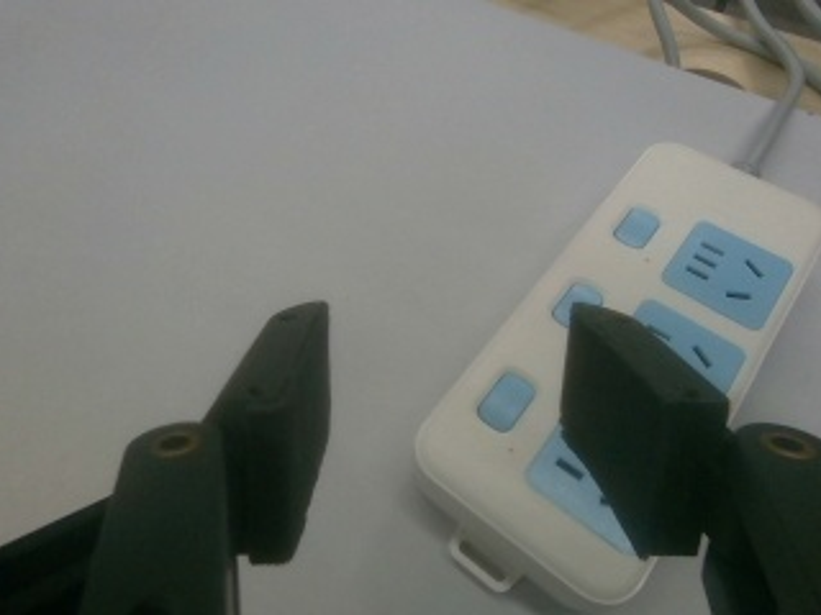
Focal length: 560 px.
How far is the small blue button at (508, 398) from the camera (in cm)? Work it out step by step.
Real span ~ 1.7 cm
Edge pixels: (490, 423), (523, 380)
Span in pixels = sqrt((523 - 490)**2 + (423 - 380)**2) = 54 px
Depth = focal length * real span / span in pixels = 560 * 1.7 / 54 = 17.6 cm
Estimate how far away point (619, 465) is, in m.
0.081
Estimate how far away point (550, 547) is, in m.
0.144
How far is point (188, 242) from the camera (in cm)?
23.7
